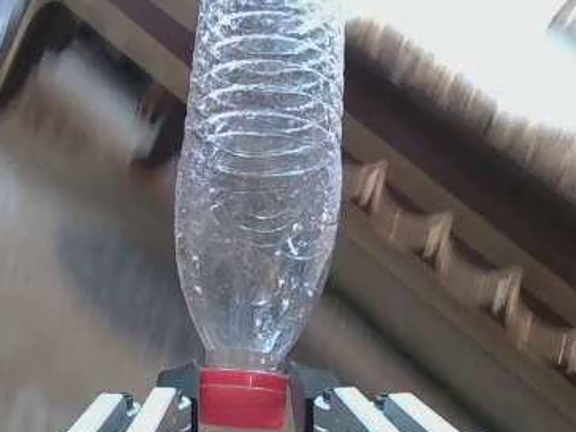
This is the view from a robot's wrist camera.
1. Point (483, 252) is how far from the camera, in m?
It's about 0.806 meters away.
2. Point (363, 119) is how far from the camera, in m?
It's about 0.859 meters away.
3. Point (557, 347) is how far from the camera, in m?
It's about 0.770 meters away.
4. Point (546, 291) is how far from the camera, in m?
It's about 0.779 meters away.
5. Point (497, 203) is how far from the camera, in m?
It's about 0.796 meters away.
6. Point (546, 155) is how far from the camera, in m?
It's about 0.746 meters away.
